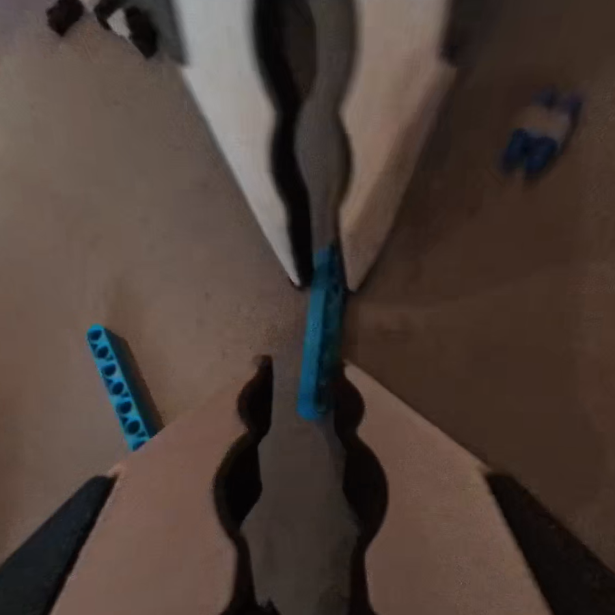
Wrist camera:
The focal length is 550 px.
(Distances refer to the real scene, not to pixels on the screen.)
Going straight from pixel column 8, row 174 to pixel column 467, row 80 covers twenty centimetres.
Going straight from pixel column 85, row 51 to pixel column 437, row 81 covers twenty centimetres.
Going straight from pixel column 325, row 449 to pixel column 190, row 167 covers thirteen centimetres.
Measured from the camera, pixel column 437, row 81 is thirteen centimetres away.
The distance between the lens and pixel column 467, row 80 is twenty centimetres.
Pixel column 8, row 174 has a depth from the camera of twenty-six centimetres.
Pixel column 372, row 139 has a depth from the camera of fourteen centimetres.
